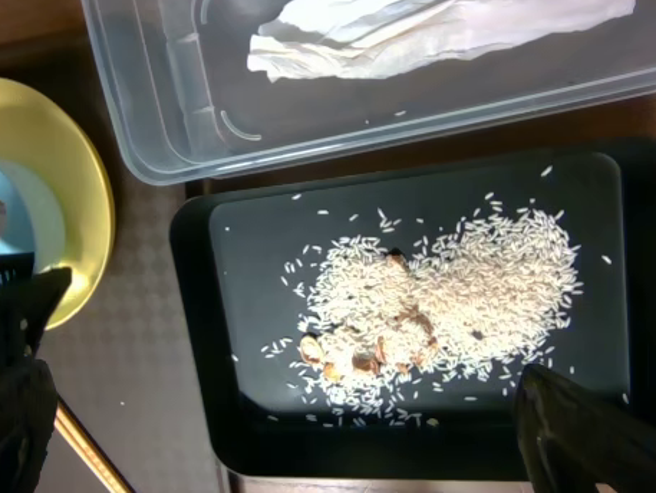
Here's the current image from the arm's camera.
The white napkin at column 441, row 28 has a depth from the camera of 25 cm.
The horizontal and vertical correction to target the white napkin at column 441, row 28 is 8 cm to the right and 7 cm up.
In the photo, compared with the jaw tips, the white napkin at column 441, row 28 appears higher.
